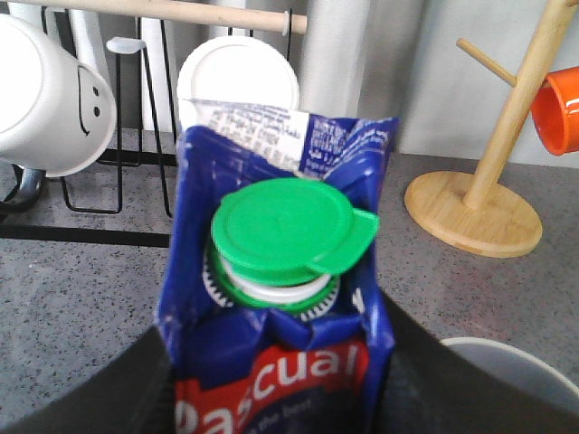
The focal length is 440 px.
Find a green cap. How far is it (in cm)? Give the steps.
Pixel: (284, 231)
Edges: (212, 231), (376, 231)
Apparent size = 376 - 212 = 164 px
True size: about 3.2 cm
Depth = focal length * true size / apparent size = 440 * 3.2 / 164 = 8.6 cm
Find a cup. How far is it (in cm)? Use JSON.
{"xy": [57, 104], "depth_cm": 27.6}
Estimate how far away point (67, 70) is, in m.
0.287
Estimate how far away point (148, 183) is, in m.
0.433
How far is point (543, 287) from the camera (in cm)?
37.4
